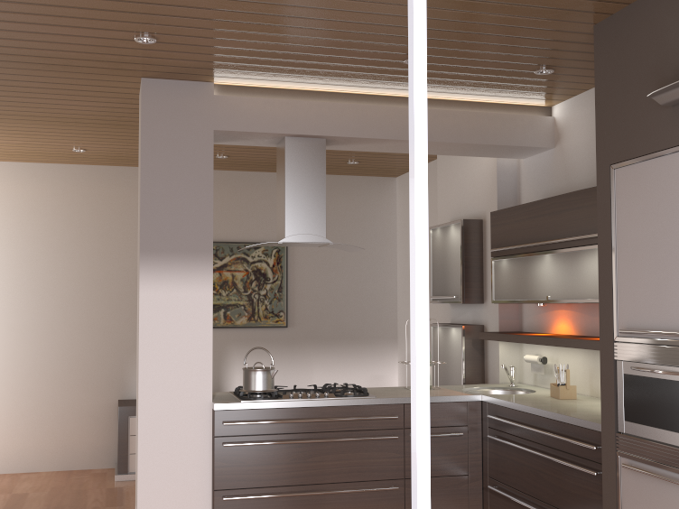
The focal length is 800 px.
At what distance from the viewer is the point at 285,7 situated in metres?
3.40

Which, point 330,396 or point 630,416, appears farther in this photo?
point 330,396

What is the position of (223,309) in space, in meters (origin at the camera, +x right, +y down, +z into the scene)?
(-1.07, 0.51, 7.38)

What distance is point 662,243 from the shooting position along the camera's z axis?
10.4 feet

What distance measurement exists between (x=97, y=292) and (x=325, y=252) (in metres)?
2.14

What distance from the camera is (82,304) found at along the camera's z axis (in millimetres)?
7058

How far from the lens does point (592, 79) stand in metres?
4.53

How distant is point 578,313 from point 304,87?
6.90ft

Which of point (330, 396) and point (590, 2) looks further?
point (330, 396)

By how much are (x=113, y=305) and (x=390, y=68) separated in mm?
3935

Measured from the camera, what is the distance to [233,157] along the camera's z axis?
682 centimetres

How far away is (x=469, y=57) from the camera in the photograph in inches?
161

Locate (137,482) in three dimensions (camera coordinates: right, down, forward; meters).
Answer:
(-1.09, 1.23, 4.28)

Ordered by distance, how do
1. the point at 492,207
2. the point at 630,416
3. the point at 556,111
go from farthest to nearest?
the point at 492,207 → the point at 556,111 → the point at 630,416

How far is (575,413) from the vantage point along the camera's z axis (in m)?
3.95

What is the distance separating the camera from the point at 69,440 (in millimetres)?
6955

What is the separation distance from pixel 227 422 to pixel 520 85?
2.52m

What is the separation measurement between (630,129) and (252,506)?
2.73m

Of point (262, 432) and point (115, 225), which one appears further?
point (115, 225)

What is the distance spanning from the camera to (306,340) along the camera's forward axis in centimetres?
759

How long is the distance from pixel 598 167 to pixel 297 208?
1782 mm

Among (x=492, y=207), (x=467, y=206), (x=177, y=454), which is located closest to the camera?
(x=177, y=454)

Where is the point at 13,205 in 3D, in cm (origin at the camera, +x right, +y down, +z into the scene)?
(-285, -43, 695)
